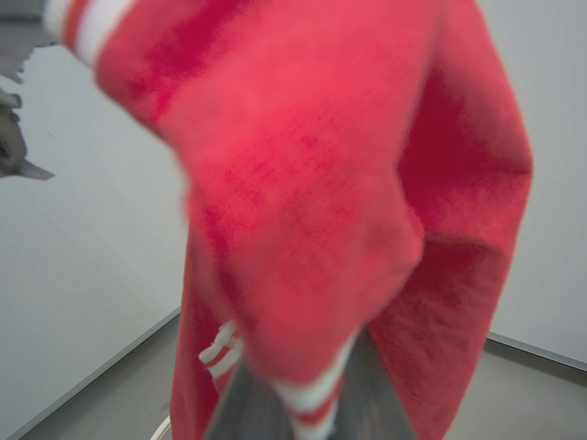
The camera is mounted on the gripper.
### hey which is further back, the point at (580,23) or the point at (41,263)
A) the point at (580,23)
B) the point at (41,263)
B

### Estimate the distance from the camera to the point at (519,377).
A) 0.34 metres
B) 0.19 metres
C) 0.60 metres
C

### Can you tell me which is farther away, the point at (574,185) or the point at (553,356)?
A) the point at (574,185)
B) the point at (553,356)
B

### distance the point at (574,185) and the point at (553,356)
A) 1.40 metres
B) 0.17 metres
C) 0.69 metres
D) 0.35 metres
D

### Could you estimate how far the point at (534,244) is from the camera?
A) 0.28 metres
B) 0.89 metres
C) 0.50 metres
C

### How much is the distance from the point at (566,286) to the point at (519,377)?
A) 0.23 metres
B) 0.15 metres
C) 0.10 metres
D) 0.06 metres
A

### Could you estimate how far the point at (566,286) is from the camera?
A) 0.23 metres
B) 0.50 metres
B

